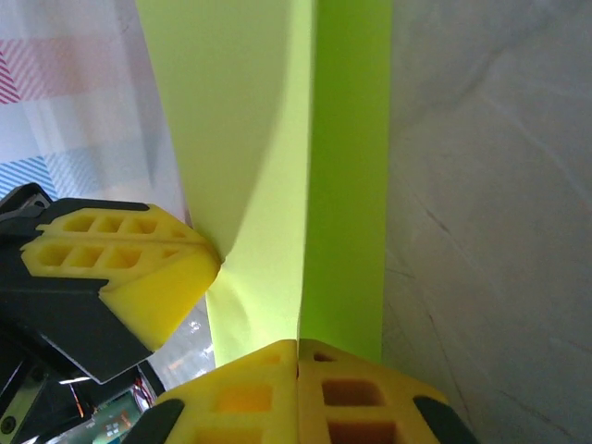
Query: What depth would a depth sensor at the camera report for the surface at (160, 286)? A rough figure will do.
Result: Depth: 12 cm.
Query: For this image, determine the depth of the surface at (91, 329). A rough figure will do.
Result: Somewhere near 12 cm.
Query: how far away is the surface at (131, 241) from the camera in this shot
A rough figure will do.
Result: 13 cm.
